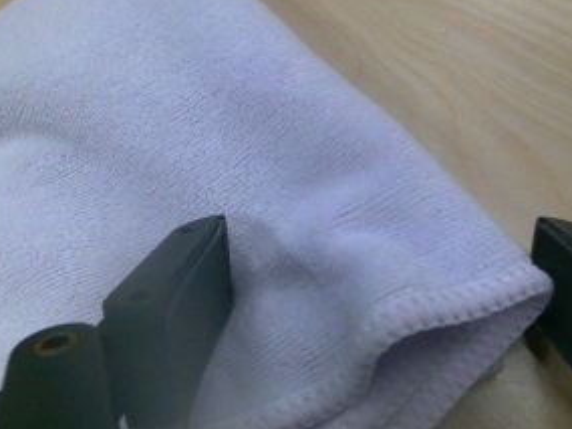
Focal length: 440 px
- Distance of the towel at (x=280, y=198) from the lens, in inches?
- 4.3 in
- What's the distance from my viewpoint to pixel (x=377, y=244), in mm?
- 88 mm
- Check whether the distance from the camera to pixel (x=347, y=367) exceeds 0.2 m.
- No
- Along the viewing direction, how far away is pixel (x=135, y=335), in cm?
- 6.8 cm
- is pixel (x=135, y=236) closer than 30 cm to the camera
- Yes
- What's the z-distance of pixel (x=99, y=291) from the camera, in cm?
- 12.3 cm
